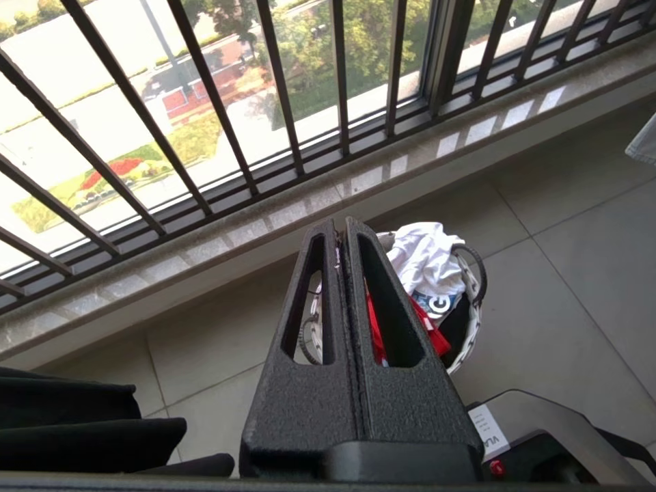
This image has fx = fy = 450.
the surface at (534, 108) range from camera: 1.3 m
camera-nearest of the surface at (183, 365) and the surface at (419, 52): the surface at (419, 52)
the surface at (95, 312) observed depth: 1.1 m
distance from camera to the surface at (249, 311): 1.4 m
